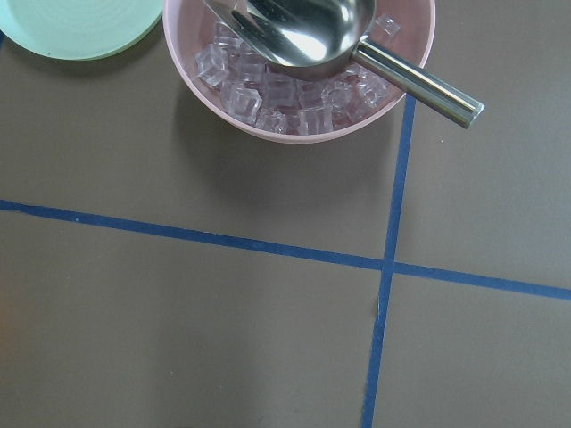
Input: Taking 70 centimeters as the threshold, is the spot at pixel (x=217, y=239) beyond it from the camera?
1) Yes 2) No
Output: 2) No
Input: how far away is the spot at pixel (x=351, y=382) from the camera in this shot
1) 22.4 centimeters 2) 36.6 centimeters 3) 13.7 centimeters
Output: 2) 36.6 centimeters
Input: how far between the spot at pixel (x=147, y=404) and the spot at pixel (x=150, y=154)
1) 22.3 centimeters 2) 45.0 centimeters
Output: 1) 22.3 centimeters
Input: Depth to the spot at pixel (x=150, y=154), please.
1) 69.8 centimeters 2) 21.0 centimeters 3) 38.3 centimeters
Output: 3) 38.3 centimeters
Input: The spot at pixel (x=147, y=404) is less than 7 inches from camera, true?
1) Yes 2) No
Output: 2) No
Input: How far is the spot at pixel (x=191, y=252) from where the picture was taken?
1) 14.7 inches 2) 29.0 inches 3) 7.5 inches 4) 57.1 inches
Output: 1) 14.7 inches
